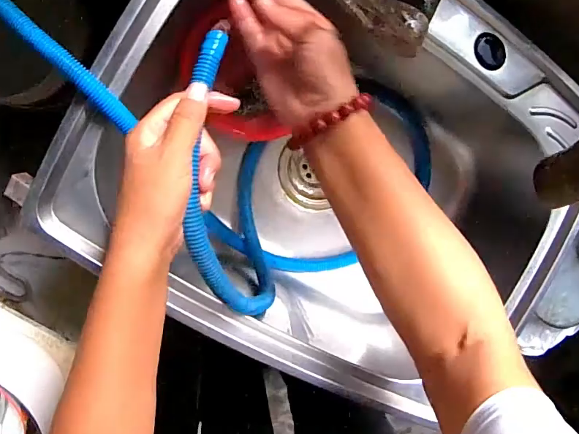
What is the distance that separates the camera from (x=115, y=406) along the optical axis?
0.904 ft

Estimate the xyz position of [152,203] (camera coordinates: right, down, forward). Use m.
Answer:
(-0.088, -0.008, 0.281)

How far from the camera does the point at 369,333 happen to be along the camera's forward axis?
0.587m

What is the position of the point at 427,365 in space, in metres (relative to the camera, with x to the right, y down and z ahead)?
(0.111, 0.119, 0.333)

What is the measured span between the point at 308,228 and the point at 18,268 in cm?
53.6

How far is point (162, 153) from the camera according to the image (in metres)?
0.287

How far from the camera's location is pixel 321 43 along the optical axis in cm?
31.1

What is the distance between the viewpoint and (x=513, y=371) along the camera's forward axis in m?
0.286

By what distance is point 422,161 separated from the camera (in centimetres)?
59.9

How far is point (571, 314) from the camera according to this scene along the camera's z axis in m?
0.821

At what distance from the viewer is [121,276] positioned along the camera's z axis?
282 millimetres

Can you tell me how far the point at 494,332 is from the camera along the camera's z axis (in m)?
0.308

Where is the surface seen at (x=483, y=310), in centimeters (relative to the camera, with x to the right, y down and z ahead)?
(14.8, 7.3, 31.6)

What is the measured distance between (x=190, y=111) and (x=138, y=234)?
0.093 m
